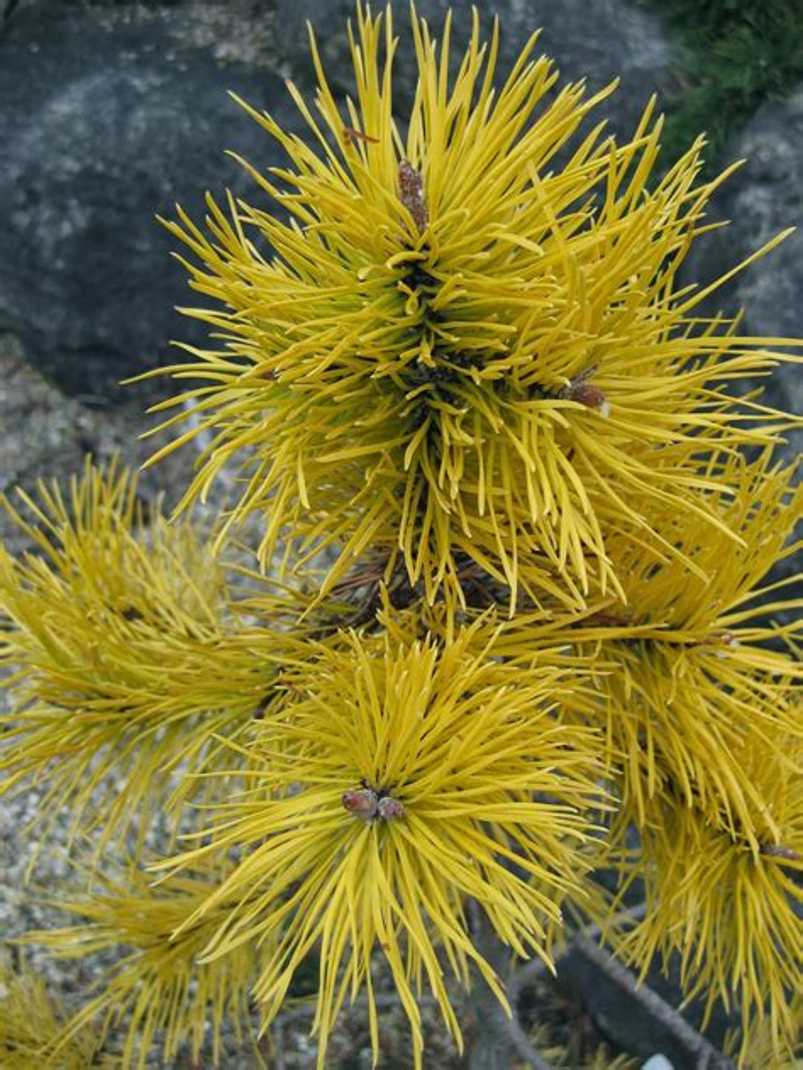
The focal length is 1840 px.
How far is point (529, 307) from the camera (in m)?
0.39
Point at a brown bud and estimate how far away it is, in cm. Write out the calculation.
Location: (412, 193)
Endpoints: (404, 159), (422, 229)
Apparent size = √((422 − 404)² + (229 − 159)²) = 72 px
Physical size ≈ 1.5 cm
Distance from the camera = focal length × physical size ÷ apparent size = 1840 × 1.5 ÷ 72 = 38.3 cm
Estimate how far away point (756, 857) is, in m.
0.44
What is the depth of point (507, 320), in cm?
39.9
